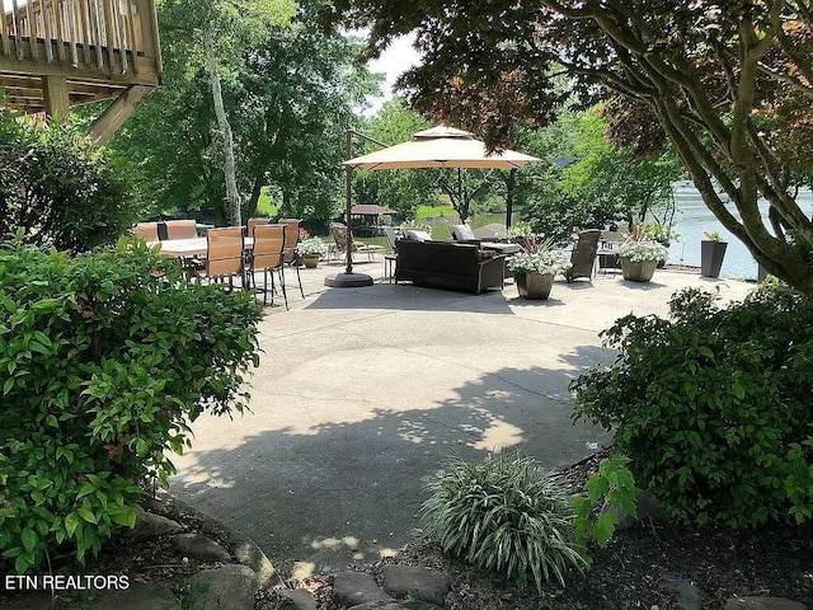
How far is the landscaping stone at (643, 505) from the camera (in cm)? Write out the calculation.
Endpoints: (616, 524), (666, 513)
True size ~ 22.8 cm
Size in pixels = sqrt((666 - 616)**2 + (524 - 513)**2) = 51 px
Focal length ~ 580 px
Depth = focal length * true size / size in pixels = 580 * 22.8 / 51 = 259.3 cm
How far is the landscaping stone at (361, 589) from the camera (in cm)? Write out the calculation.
Endpoints: (334, 599), (385, 592)
True size ~ 18.6 cm
Size in pixels = sqrt((385 - 334)**2 + (599 - 592)**2) = 51 px
Depth = focal length * true size / size in pixels = 580 * 18.6 / 51 = 211.5 cm
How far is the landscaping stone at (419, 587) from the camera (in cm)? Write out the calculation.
Endpoints: (380, 574), (449, 588)
True size ~ 25.4 cm
Size in pixels = sqrt((449 - 380)**2 + (588 - 574)**2) = 70 px
Depth = focal length * true size / size in pixels = 580 * 25.4 / 70 = 210.5 cm
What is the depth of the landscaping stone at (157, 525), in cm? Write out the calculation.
Endpoints: (131, 530), (183, 529)
True size ~ 19.6 cm
Size in pixels = sqrt((183 - 131)**2 + (530 - 529)**2) = 52 px
Depth = focal length * true size / size in pixels = 580 * 19.6 / 52 = 218.6 cm
